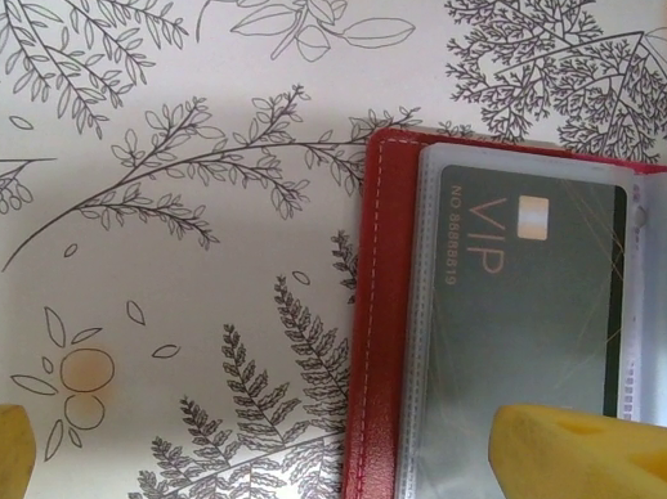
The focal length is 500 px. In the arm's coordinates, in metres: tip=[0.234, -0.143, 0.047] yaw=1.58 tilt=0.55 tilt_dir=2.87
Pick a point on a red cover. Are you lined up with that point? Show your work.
Red cover: at (390, 176)
Where the gripper would land: (256, 385)
Gap right in the picture ~ 0.033 m
Gap up in the picture ~ 0.053 m
Picture right, in the arm's axes = (cos(yaw), sin(yaw)) = (cos(1.58), sin(1.58)) = (-0.009, 1.000)
Picture up, in the arm's axes = (-sin(yaw), cos(yaw)) = (-1.000, -0.009)
Move = gap right * picture right + gap up * picture up = 0.033 * (-0.009, 1.000) + 0.053 * (-1.000, -0.009) = (-0.053, 0.033) m
Goal = tip + move = (0.234, -0.143) + (-0.053, 0.033) = (0.181, -0.110) m
Distance to move = sqrt((-0.053)**2 + 0.033**2) = 0.062 m
Lined up (within 0.02 m)? 0.062 >= 0.02, so no
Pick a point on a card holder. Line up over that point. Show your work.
Card holder: at (393, 151)
Where the gripper would land: (256, 385)
Gap right in the picture ~ 0.035 m
Gap up in the picture ~ 0.060 m
Picture right, in the arm's axes = (cos(yaw), sin(yaw)) = (cos(1.58), sin(1.58)) = (-0.009, 1.000)
Picture up, in the arm's axes = (-sin(yaw), cos(yaw)) = (-1.000, -0.009)
Move = gap right * picture right + gap up * picture up = 0.035 * (-0.009, 1.000) + 0.060 * (-1.000, -0.009) = (-0.060, 0.034) m
Goal = tip + move = (0.234, -0.143) + (-0.060, 0.034) = (0.174, -0.109) m
Distance to move = sqrt((-0.060)**2 + 0.034**2) = 0.069 m
Lined up before the move (within 0.02 m)? 0.069 >= 0.02, so no
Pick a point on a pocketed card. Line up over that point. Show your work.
Pocketed card: at (516, 317)
Where the gripper would land: (256, 385)
Gap right in the picture ~ 0.064 m
Gap up in the picture ~ 0.016 m
Picture right, in the arm's axes = (cos(yaw), sin(yaw)) = (cos(1.58), sin(1.58)) = (-0.009, 1.000)
Picture up, in the arm's axes = (-sin(yaw), cos(yaw)) = (-1.000, -0.009)
Move = gap right * picture right + gap up * picture up = 0.064 * (-0.009, 1.000) + 0.016 * (-1.000, -0.009) = (-0.017, 0.064) m
Goal = tip + move = (0.234, -0.143) + (-0.017, 0.064) = (0.217, -0.079) m
Distance to move = sqrt((-0.017)**2 + 0.064**2) = 0.066 m
Lined up before the move (within 0.02 m)? 0.066 >= 0.02, so no
